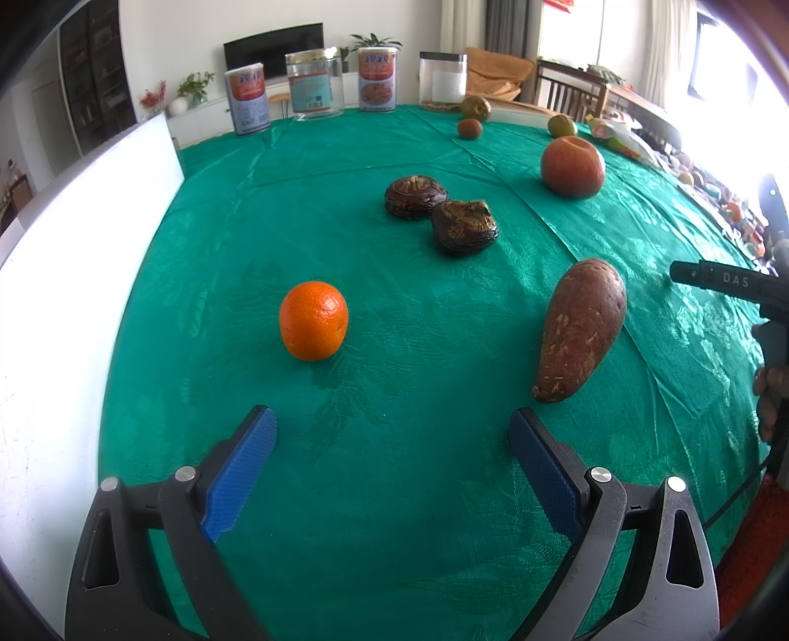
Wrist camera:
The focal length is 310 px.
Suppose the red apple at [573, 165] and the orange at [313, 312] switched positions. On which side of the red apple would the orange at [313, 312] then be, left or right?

right

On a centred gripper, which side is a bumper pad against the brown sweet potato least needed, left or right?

left

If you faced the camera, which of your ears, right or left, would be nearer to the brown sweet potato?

left

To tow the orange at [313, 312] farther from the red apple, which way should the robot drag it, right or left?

left

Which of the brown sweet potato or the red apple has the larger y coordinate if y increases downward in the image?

the brown sweet potato

